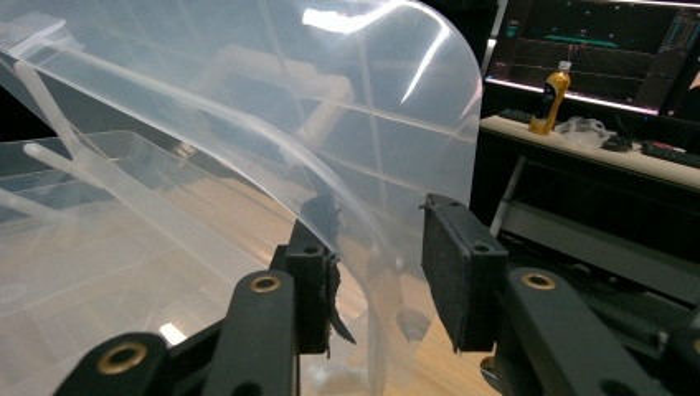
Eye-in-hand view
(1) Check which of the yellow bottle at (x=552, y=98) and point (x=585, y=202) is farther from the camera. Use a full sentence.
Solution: As for the yellow bottle at (x=552, y=98) and point (x=585, y=202), the farther away is point (x=585, y=202).
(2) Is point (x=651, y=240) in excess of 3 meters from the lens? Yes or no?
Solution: No.
